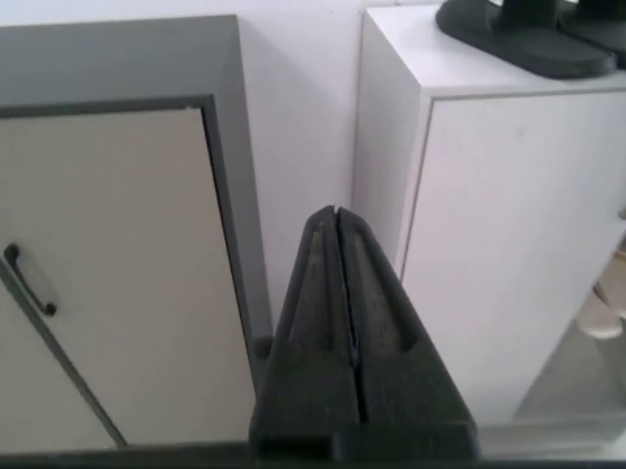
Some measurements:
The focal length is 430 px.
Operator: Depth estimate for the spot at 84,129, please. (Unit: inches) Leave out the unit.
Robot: 12.8
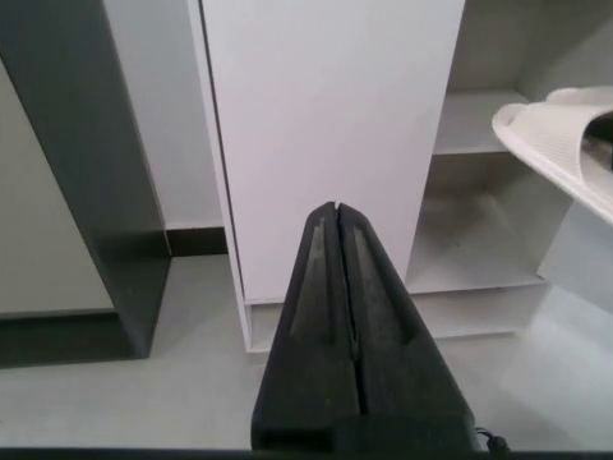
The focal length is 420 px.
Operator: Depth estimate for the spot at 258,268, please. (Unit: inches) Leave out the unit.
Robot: 21.3
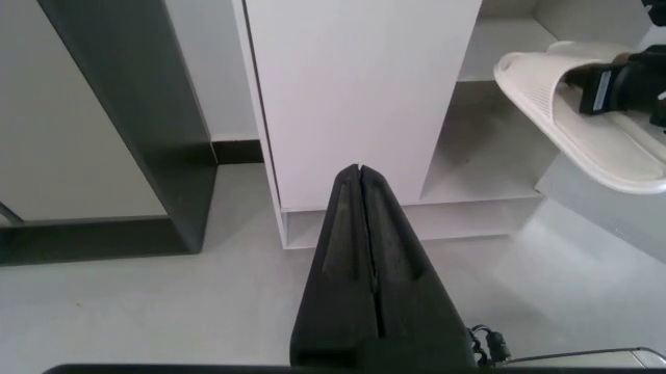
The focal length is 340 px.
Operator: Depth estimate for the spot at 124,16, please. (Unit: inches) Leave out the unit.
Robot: 16.2
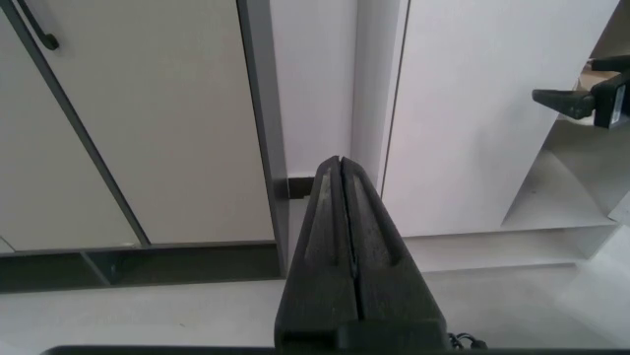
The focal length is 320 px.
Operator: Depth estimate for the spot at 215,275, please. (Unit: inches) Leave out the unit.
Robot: 24.7
